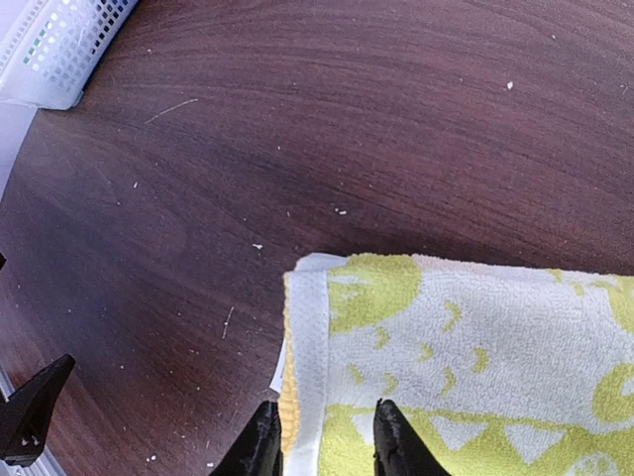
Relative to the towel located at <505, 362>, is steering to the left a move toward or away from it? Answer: away from
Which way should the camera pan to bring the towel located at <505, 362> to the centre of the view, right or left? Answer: right
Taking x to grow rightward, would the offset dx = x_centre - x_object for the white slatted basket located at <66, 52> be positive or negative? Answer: positive
